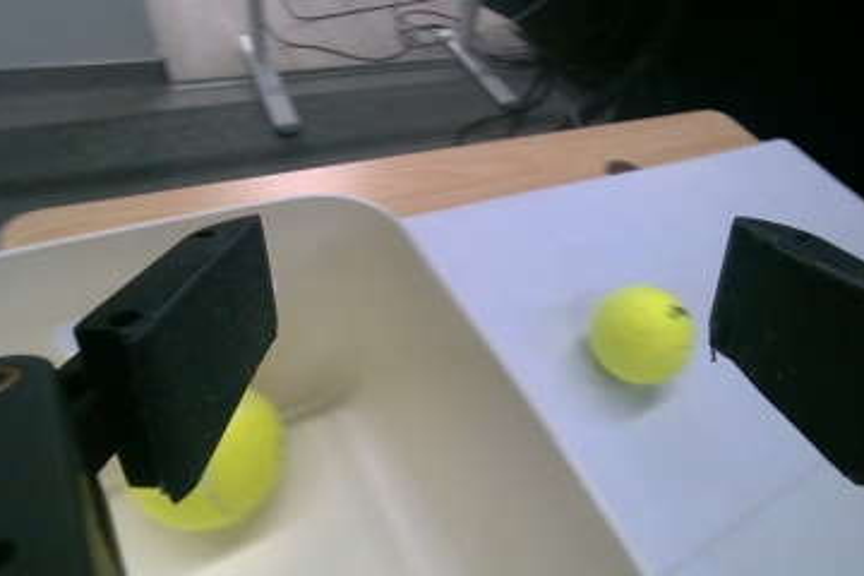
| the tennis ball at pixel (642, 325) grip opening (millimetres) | 63 |
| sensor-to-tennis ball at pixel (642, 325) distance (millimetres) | 319 |
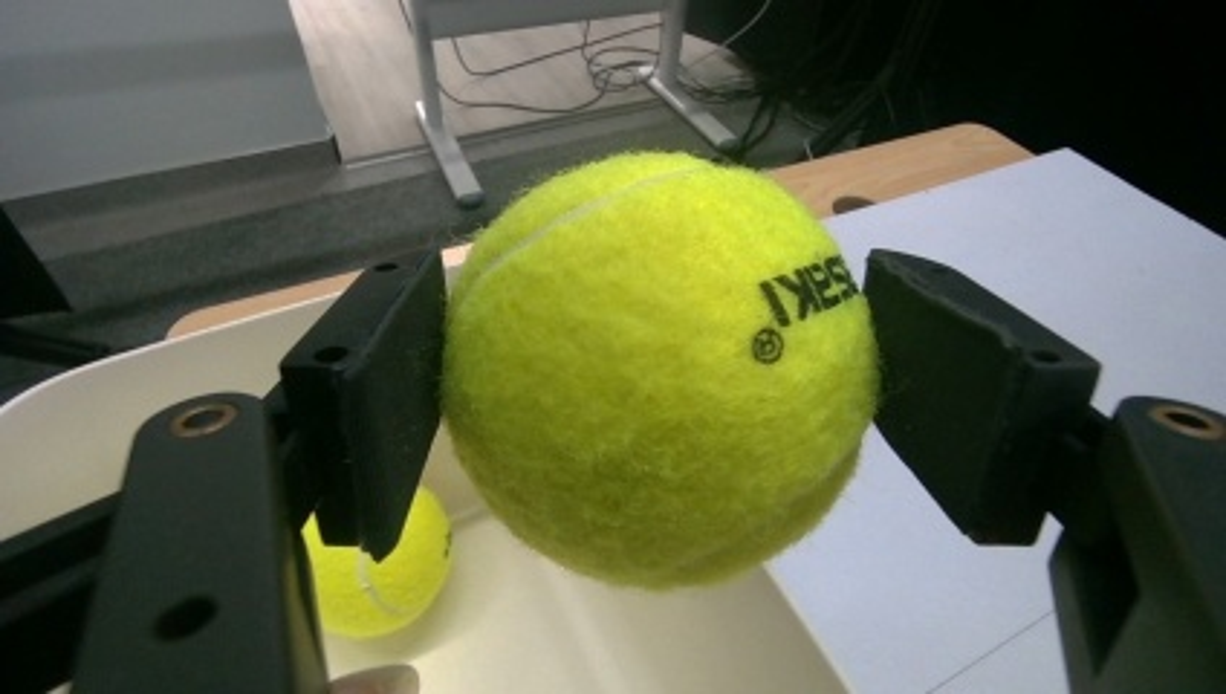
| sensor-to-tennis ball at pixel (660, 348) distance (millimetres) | 83 |
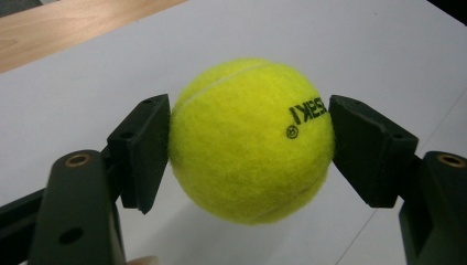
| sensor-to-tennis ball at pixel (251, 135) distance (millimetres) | 83 |
